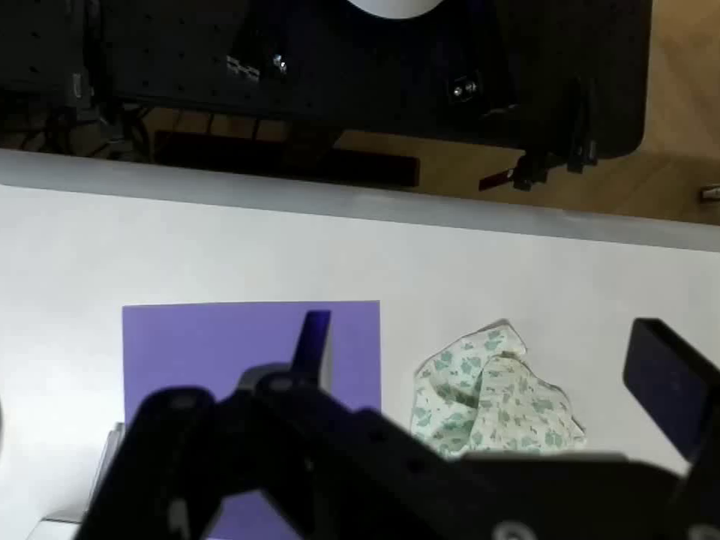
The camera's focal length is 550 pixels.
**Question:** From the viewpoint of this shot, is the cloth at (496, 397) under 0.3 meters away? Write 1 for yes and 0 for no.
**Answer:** 0

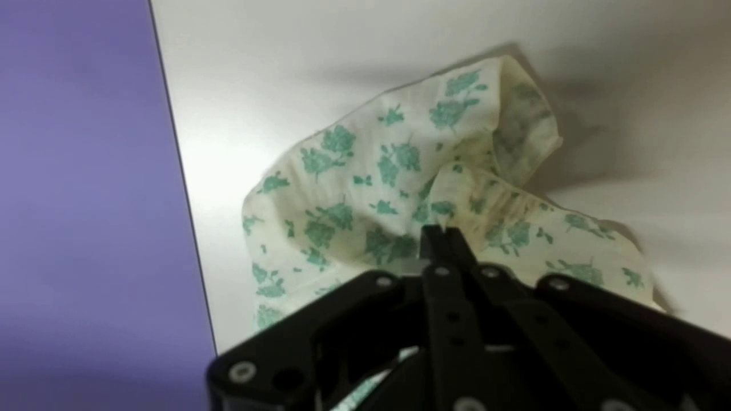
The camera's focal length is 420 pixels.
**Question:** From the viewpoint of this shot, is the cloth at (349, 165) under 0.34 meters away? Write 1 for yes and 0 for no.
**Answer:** 1

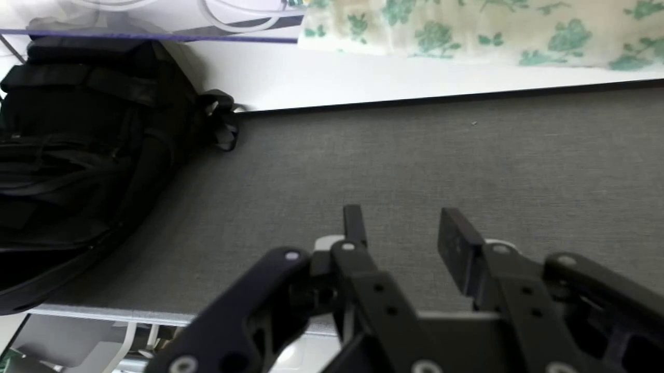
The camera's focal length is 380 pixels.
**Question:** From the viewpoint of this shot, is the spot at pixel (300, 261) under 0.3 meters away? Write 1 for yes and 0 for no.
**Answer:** 1

